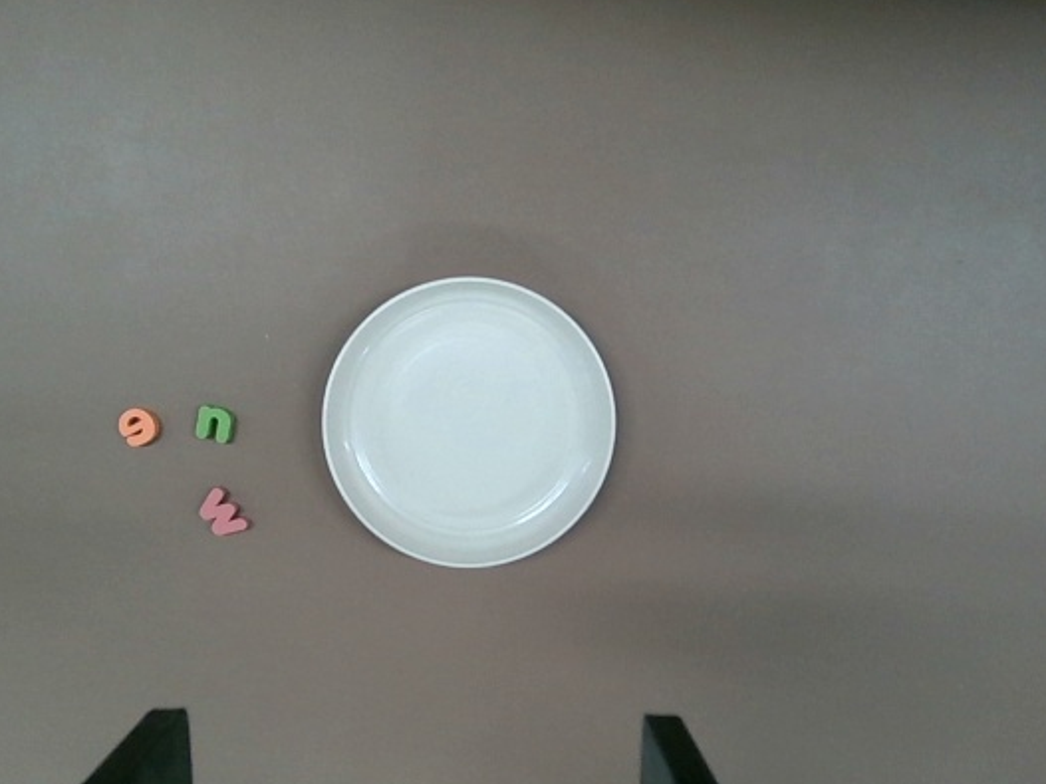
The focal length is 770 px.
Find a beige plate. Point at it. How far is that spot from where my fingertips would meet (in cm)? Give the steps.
Where the fingertips would meet: pixel (422, 731), depth ≈ 16.4 cm
Beige plate: pixel (469, 423), depth ≈ 53.8 cm
Ahead = object depth − fingertip depth = 53.8 − 16.4 = 37.4 cm
Right of the fingertips ≈ 0.8 cm
Down from the fingertips ≈ -7.9 cm
Distance = √(ahead² + right² + down²) = √(37.4² + 0.8² + (-7.9)²) = 38.2 cm
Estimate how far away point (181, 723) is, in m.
0.148
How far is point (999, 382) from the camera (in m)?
0.535
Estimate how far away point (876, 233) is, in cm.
51.8
